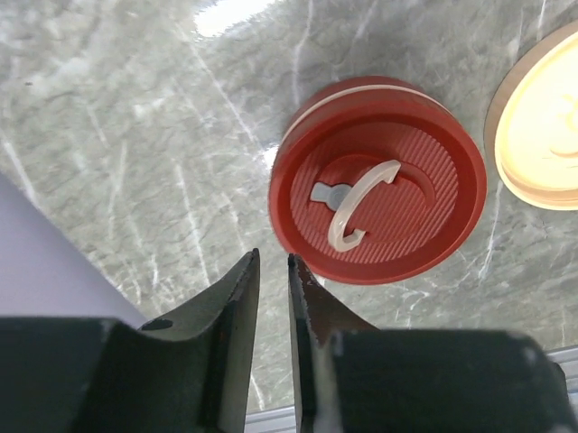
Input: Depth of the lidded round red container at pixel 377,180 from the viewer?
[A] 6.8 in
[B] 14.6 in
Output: A
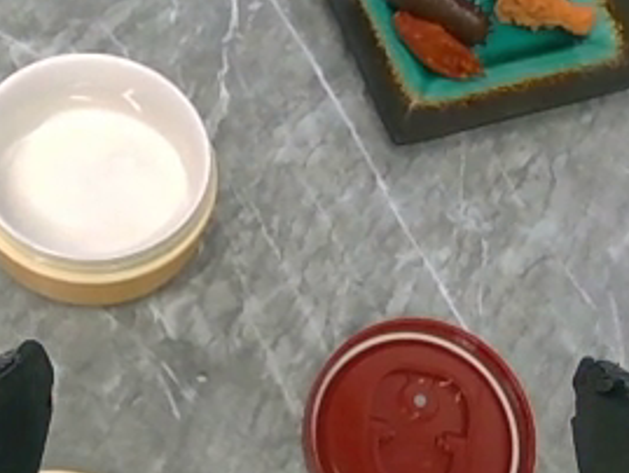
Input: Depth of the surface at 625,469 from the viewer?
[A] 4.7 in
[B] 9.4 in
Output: A
